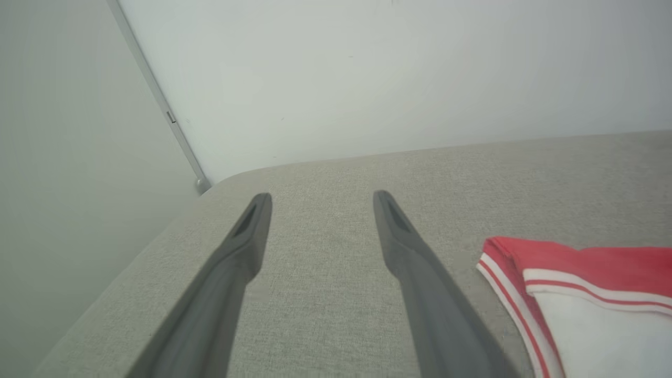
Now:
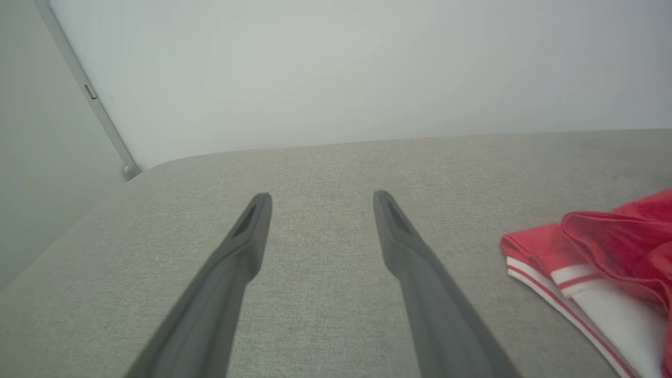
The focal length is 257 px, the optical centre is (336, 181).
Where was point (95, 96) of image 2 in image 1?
[175, 120]
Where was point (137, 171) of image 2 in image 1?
[207, 185]
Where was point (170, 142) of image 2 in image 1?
[235, 157]
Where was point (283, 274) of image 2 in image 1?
[349, 268]
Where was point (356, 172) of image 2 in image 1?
[409, 179]
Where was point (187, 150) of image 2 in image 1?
[249, 164]
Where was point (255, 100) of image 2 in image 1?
[309, 116]
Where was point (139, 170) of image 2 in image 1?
[210, 184]
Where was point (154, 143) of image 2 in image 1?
[221, 158]
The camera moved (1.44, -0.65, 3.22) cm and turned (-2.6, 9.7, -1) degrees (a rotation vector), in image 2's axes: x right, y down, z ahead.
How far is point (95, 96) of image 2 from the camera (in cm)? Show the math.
Match in image 1: (175, 120)
Lens distortion: too large to triangulate
Depth ≈ 64.8 cm
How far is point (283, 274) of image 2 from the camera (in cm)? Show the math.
Match in image 1: (349, 268)
Lens distortion: small
Corrected for the turn = (349, 268) rotated by (2.6, -9.7, 1) degrees = (304, 255)
Disparity in x = 304 - 283 = 21 px
Pixels from centre = 304 - 336 = -32 px
Depth = (focal length · move right - pixels from centre · move ahead) / disparity = (257 · 1.44 - (-32) · 3.22) / 21 = (370.08 - (-103.04)) / 21 = 473.12 / 21 = 22.5 cm
